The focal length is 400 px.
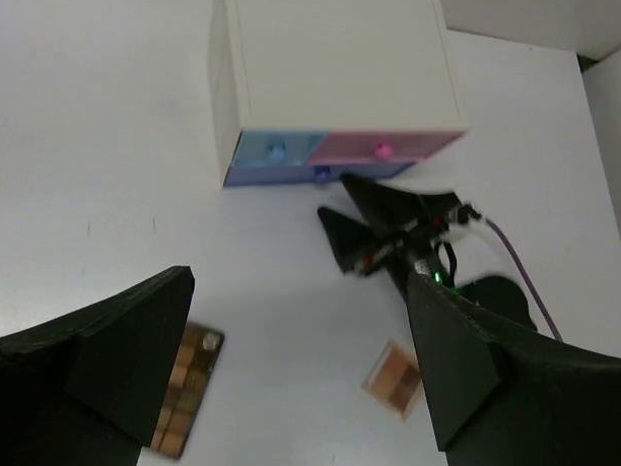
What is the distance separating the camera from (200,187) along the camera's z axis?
1.497 feet

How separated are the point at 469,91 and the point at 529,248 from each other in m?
0.256

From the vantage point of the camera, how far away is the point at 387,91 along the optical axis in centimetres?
36.6

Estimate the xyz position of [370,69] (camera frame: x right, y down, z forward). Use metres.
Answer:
(0.056, -0.150, 0.366)

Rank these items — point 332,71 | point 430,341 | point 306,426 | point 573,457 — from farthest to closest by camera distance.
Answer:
point 306,426 → point 332,71 → point 430,341 → point 573,457

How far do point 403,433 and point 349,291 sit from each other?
0.589 ft

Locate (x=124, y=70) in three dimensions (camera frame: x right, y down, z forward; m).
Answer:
(-0.214, -0.187, 0.456)

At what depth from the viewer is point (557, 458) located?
0.206ft

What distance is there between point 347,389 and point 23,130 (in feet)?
1.473

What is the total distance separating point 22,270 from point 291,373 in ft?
0.959

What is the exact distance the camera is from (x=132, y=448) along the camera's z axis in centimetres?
10.4

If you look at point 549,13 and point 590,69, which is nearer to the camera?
point 549,13

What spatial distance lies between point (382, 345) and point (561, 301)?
0.307m

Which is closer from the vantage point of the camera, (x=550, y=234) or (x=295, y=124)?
(x=295, y=124)

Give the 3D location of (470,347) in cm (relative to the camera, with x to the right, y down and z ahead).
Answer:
(3.6, 2.6, 9.0)

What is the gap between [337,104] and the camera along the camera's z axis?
0.347 metres

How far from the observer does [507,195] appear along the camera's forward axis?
1.957 ft

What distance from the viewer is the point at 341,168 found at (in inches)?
18.11

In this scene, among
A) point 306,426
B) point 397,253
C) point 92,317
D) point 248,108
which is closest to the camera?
point 92,317

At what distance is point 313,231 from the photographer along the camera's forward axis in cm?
48.8

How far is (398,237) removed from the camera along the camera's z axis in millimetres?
397

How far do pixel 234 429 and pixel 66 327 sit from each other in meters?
0.379

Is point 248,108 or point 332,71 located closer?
point 248,108
